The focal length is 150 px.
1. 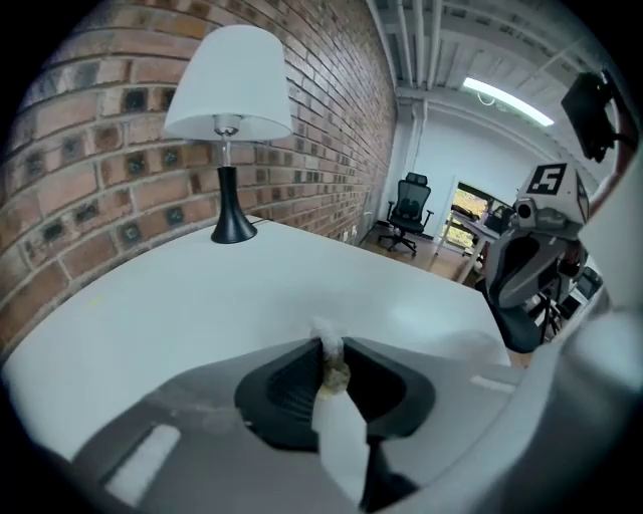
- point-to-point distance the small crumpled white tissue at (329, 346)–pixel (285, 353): 3.1 cm
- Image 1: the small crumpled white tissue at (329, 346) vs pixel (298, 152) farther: Pixel (298, 152)
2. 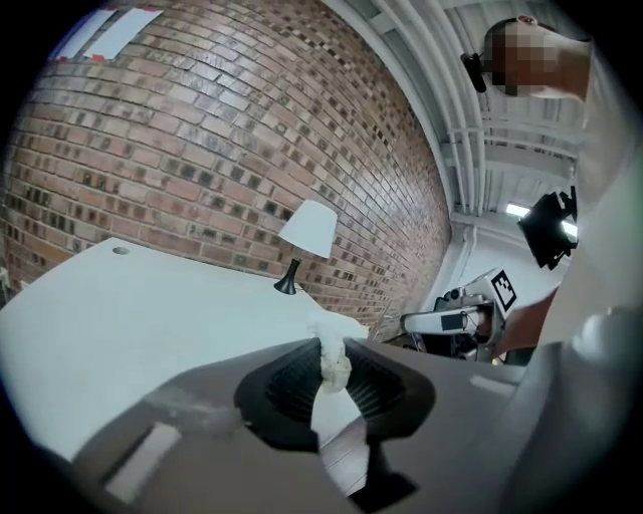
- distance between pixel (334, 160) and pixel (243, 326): 76.9 cm
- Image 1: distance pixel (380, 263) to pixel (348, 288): 10.0 cm
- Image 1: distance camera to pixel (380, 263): 26.3 cm
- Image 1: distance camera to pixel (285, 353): 7.9 cm
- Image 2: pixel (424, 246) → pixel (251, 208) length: 192.8 cm
